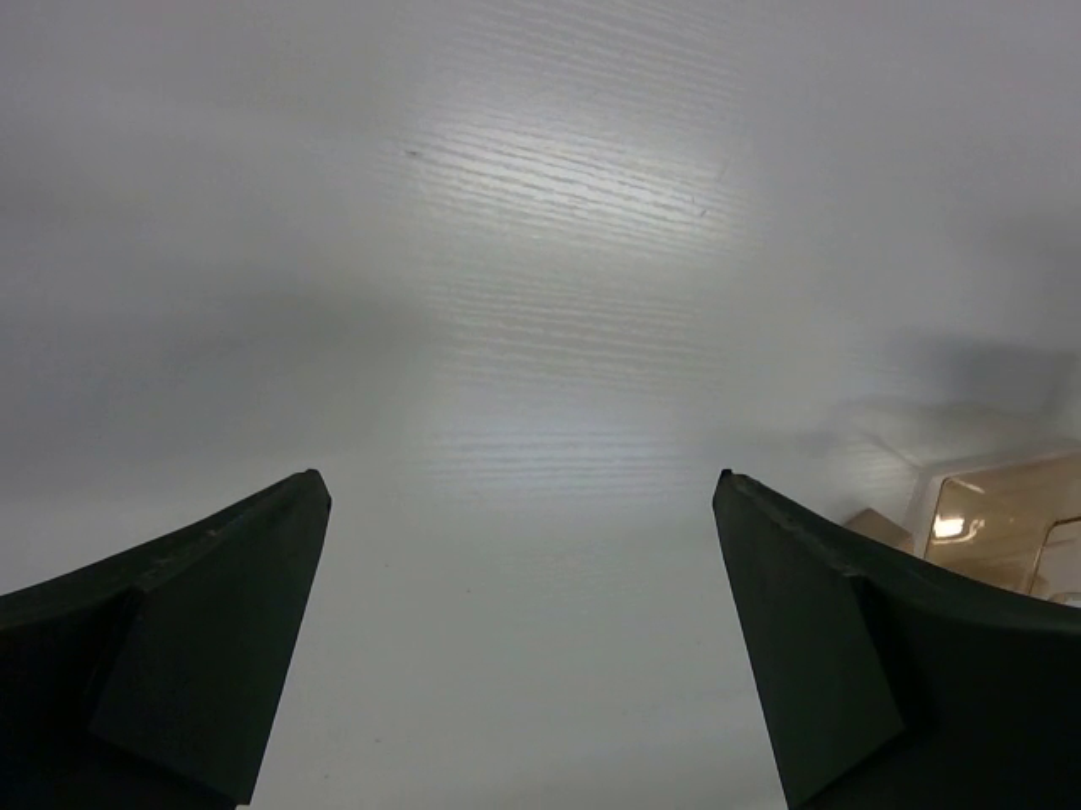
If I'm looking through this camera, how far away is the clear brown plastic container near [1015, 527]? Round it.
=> About 44 centimeters.
